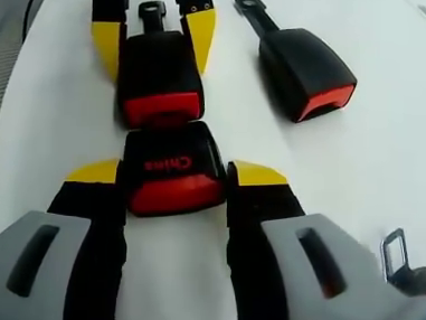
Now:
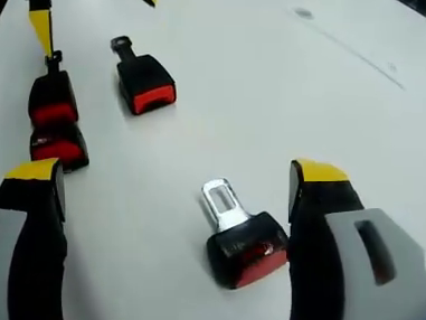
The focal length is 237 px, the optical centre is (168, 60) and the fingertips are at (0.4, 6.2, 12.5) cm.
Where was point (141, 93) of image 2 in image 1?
[320, 93]
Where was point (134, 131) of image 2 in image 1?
[294, 144]
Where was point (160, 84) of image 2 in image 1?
[342, 83]
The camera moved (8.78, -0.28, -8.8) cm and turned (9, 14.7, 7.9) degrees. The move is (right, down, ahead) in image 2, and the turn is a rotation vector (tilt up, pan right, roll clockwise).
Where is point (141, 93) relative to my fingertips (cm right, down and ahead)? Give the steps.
In image 1: (320, 93)
Lens distortion: too large to triangulate
Depth ≈ 22.6 cm
Right of the camera = (x − centre x) × depth ÷ focal length = (141 − 168) × 22.6 ÷ 237 = -2.6 cm
Down from the camera = (y − centre y) × depth ÷ focal length = (93 − 60) × 22.6 ÷ 237 = 3.1 cm
From the fingertips = (right, down, depth) − fingertips = (-2.6, 3.1, 22.6) − (0.4, 6.2, 12.5) = (-3.0, -3.1, 10.1) cm
Is that point where the fingertips would close? no
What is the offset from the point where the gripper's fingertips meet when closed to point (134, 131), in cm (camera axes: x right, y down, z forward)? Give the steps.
In image 1: (294, 144)
Lens distortion: too large to triangulate
Depth ≈ 22.3 cm
Right of the camera ≈ -3.3 cm
Down from the camera ≈ 7.0 cm
From the fingertips = (right, down, depth) − fingertips = (-3.3, 7.0, 22.3) − (0.4, 6.2, 12.5) = (-3.7, 0.8, 9.8) cm
Is that point where the fingertips would close? no
